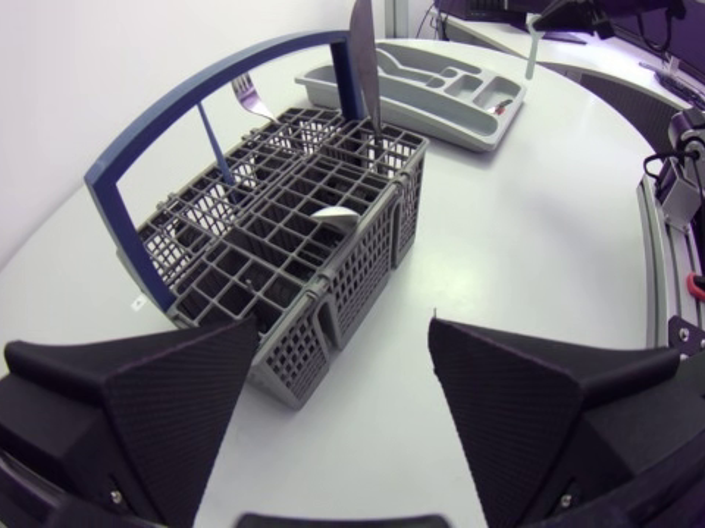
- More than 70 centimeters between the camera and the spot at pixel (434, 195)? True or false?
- False
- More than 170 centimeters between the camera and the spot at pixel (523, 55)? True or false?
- False
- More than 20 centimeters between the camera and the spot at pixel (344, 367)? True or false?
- True
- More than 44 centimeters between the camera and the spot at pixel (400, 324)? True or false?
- False
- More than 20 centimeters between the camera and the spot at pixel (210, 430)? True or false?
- False
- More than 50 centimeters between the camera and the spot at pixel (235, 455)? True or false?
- False
